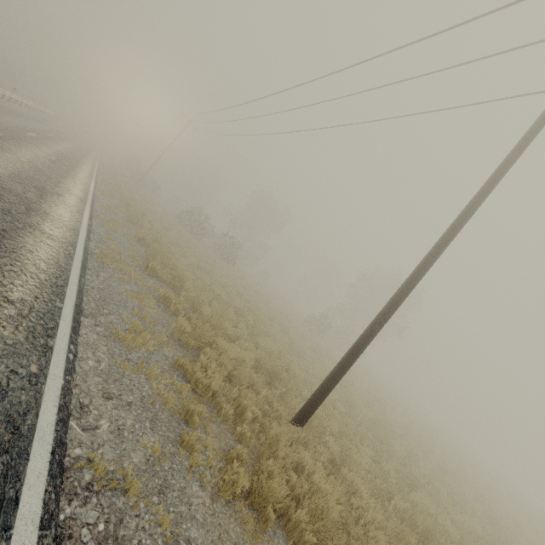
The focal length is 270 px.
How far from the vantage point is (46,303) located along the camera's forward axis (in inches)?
167

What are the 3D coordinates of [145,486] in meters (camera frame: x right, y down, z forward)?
(-1.42, 2.39, 3.04)

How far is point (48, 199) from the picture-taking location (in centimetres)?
830

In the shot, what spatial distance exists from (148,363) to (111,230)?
8013 millimetres

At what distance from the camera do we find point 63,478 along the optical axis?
8.31 ft

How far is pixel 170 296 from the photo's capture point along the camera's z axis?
8.10 meters

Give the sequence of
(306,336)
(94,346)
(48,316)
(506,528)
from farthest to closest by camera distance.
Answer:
(306,336) > (506,528) > (94,346) > (48,316)

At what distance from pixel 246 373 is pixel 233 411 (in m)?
1.48

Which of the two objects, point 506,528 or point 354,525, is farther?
point 506,528

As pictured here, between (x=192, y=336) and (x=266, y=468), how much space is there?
3.45 m

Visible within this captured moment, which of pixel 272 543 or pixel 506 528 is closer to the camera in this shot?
pixel 272 543

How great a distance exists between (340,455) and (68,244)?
27.3 ft

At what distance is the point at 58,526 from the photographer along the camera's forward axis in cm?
222

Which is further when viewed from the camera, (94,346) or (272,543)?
(94,346)

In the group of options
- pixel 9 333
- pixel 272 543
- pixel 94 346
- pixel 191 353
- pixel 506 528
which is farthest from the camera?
pixel 506 528

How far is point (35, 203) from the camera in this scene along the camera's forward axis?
23.9ft

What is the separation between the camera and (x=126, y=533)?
254 centimetres

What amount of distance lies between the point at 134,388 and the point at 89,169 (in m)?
23.0

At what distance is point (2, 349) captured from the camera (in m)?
3.04

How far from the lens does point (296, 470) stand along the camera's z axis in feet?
18.3

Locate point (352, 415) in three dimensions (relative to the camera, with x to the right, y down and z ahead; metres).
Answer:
(3.32, 5.91, 11.23)
